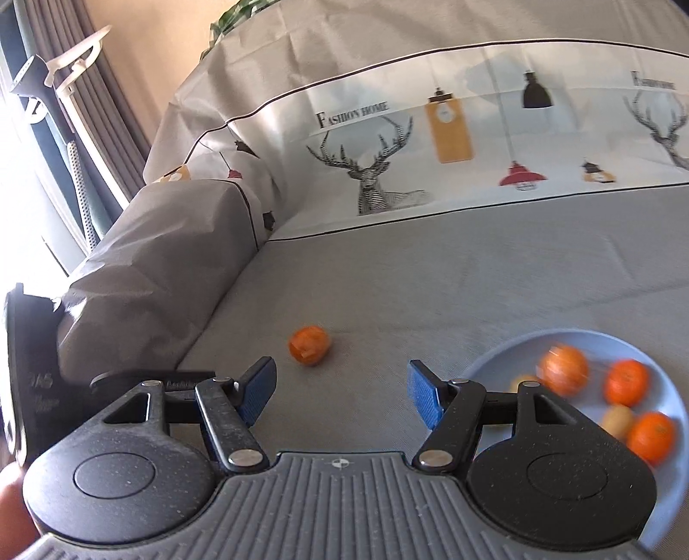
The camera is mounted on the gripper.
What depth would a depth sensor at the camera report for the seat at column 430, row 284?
~13.4 inches.
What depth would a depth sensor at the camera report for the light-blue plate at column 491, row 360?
~8.5 inches.
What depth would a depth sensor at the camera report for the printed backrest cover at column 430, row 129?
~18.7 inches.
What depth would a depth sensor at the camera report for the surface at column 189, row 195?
~16.3 inches.
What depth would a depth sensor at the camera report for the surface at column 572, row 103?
~14.5 inches.
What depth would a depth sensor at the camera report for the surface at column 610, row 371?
~6.6 inches.
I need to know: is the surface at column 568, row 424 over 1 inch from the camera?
Yes.
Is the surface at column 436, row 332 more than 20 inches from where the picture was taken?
No.
